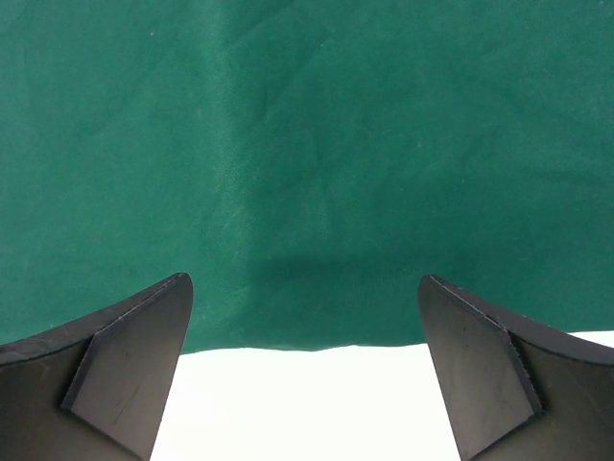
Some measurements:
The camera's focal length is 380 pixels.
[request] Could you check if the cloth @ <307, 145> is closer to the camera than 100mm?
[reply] No.
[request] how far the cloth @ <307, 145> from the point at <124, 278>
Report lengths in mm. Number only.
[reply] 137
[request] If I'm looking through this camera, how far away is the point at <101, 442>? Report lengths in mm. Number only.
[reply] 86
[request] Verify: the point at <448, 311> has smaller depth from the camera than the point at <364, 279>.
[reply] Yes.
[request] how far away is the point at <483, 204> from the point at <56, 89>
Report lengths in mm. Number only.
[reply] 282
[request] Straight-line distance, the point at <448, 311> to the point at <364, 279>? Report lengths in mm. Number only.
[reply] 127
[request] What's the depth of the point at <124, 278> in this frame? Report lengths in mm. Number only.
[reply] 230
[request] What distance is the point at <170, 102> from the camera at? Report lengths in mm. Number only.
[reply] 217
